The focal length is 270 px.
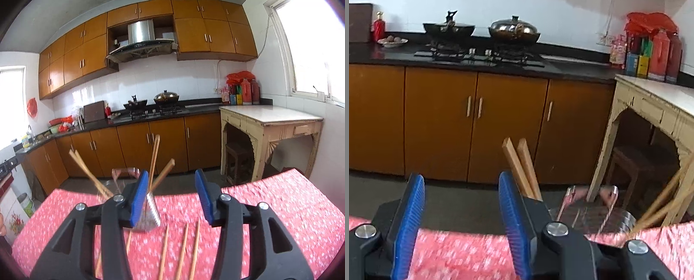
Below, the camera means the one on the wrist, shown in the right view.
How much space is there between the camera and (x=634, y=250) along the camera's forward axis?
0.261 ft

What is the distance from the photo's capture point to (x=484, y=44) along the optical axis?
5.346 feet

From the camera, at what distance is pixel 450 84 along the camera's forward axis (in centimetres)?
131.1

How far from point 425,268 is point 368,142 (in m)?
1.241

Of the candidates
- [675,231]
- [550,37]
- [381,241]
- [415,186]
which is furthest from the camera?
[550,37]

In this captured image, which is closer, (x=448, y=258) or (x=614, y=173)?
(x=448, y=258)

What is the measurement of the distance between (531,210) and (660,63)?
192.9cm

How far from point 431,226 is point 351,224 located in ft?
2.978

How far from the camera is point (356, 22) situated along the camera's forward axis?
1474mm

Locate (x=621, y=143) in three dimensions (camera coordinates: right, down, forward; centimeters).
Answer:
(61.8, 3.0, 159.1)

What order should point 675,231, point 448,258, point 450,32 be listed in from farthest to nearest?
1. point 450,32
2. point 675,231
3. point 448,258

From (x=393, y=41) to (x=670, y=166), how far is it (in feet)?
5.857

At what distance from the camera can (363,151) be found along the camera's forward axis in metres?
1.389

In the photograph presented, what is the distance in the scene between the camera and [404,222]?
8.4 cm

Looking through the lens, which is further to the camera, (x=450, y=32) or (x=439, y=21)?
(x=439, y=21)

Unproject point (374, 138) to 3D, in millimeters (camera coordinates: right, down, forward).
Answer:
(-810, 3, 1362)

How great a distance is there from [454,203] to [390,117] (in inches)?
23.36

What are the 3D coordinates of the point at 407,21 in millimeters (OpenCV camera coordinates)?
(-753, -806, 1612)

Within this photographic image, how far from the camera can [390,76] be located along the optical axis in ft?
4.047

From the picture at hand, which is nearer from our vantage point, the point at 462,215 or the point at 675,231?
the point at 675,231

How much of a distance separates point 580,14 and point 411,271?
1.930 m

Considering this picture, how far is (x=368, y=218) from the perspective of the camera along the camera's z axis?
115.1cm

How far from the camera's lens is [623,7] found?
1.849m
